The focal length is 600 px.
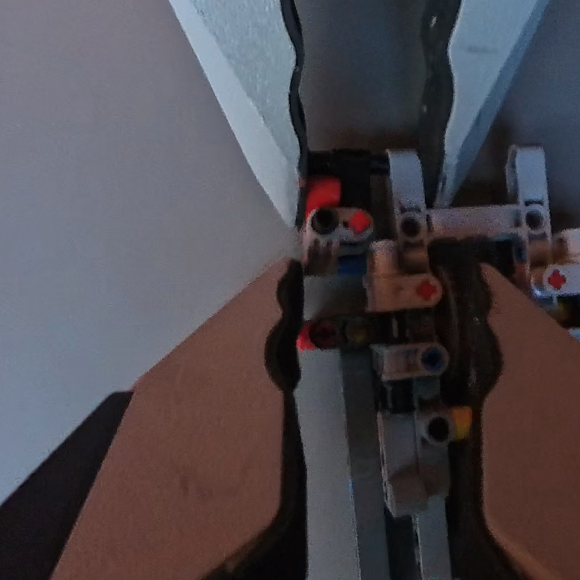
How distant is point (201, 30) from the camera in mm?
117

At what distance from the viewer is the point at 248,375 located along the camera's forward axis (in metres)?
0.098

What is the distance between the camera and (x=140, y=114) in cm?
16.1

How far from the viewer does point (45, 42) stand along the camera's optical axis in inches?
6.31

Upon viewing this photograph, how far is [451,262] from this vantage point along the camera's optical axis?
0.447 ft

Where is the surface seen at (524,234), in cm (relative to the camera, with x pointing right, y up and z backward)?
(6.0, 1.4, -14.4)

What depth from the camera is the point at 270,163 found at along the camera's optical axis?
0.447 feet

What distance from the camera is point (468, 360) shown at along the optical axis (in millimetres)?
135

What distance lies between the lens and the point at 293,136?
0.127 meters

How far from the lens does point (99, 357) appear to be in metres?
0.156
